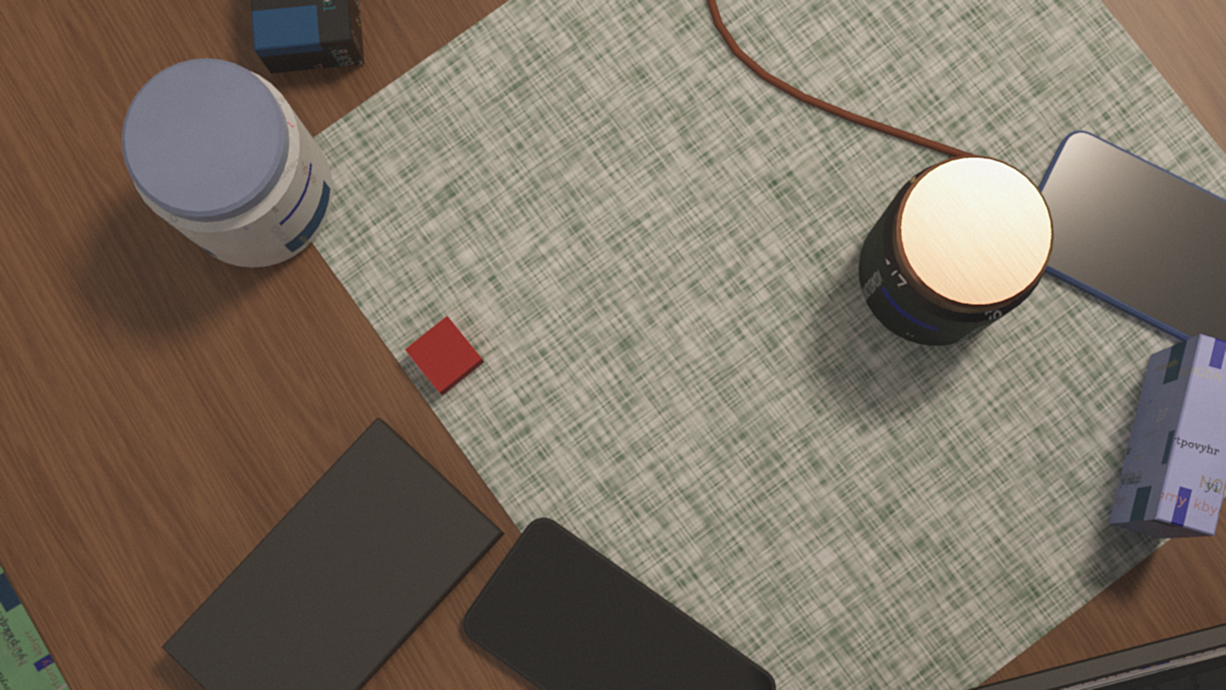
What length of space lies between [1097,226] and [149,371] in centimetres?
47.6

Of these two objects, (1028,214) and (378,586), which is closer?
(1028,214)

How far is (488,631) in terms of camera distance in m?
0.771

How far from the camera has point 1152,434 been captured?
0.755 meters

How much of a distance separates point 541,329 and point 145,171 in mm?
207

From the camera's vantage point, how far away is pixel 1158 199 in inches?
31.43

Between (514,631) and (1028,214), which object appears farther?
(514,631)

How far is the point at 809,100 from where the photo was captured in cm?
81.0

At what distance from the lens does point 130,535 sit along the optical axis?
787mm

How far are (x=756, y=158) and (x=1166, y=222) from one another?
0.205 meters

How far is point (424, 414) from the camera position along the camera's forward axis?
795 millimetres

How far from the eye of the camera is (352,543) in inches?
29.88

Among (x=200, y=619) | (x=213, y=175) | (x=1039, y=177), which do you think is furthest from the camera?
(x=1039, y=177)

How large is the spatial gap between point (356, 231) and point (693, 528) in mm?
224

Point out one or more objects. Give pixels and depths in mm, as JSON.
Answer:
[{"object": "jar", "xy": [227, 162], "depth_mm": 700}, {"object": "block", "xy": [444, 355], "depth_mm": 783}]

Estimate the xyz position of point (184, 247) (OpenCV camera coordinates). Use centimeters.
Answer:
(-21.5, -4.9, 80.7)

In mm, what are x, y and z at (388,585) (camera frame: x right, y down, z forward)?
(-106, 113, 756)

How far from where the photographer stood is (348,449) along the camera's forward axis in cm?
76.6
